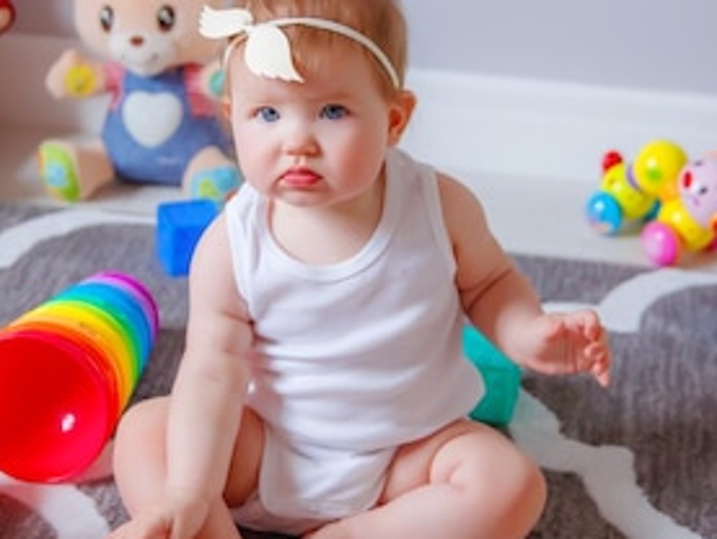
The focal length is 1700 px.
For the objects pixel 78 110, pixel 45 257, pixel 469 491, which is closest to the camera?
pixel 469 491

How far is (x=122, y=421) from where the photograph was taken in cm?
138

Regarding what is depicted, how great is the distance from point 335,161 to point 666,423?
18.7 inches

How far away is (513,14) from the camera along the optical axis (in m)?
1.98

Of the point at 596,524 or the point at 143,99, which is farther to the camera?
the point at 143,99

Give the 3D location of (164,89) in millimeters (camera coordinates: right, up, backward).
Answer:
(-223, 207, -1948)

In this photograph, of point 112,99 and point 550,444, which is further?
point 112,99

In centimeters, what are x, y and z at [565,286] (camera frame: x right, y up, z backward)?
(22, -2, -178)

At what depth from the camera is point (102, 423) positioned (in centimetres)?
143

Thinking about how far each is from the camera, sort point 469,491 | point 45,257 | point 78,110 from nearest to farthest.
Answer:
point 469,491
point 45,257
point 78,110

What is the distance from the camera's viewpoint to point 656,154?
6.18ft

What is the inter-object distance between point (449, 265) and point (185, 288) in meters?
0.47

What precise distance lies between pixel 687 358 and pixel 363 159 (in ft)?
1.75

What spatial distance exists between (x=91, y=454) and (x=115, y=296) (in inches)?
7.0

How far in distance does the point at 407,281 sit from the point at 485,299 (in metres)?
0.10

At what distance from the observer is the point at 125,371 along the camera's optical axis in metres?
1.50

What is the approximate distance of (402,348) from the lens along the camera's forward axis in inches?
52.3

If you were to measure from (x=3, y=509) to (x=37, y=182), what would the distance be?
68cm

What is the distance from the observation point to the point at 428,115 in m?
2.04

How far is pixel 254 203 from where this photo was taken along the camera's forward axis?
4.38ft

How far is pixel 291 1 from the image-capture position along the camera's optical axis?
1.23 metres

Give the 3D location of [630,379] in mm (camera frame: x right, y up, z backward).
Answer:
(255, -103, -1611)
